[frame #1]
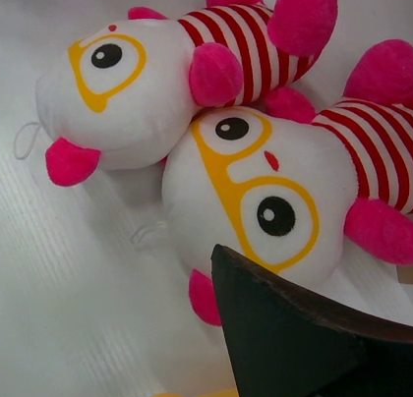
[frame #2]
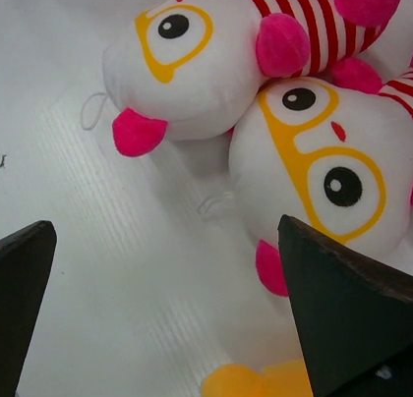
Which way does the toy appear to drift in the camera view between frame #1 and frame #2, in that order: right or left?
Right.
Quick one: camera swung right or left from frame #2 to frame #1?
Right.
